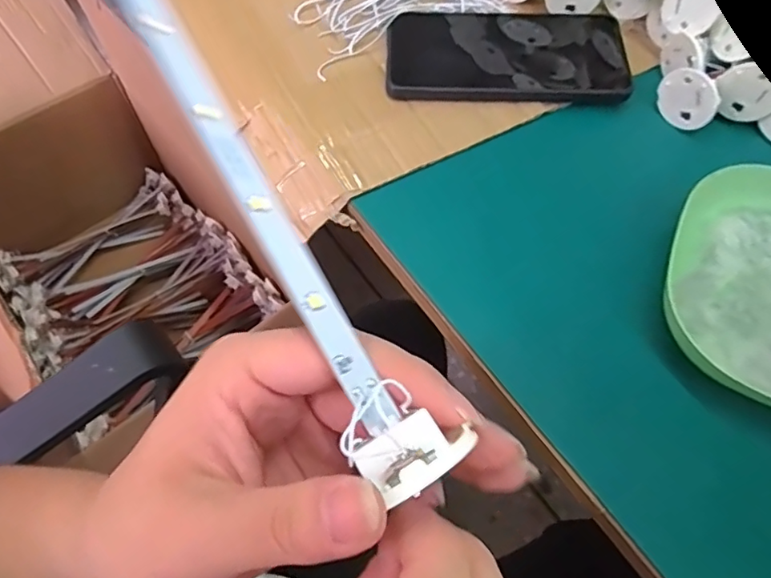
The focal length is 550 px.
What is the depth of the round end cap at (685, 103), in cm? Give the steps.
Edge pixels: (656, 100), (720, 100)
Physical size ≈ 4.1 cm
Apparent size = 720 - 656 = 64 px
Distance from the camera = focal length * physical size / apparent size = 550 * 4.1 / 64 = 35.2 cm
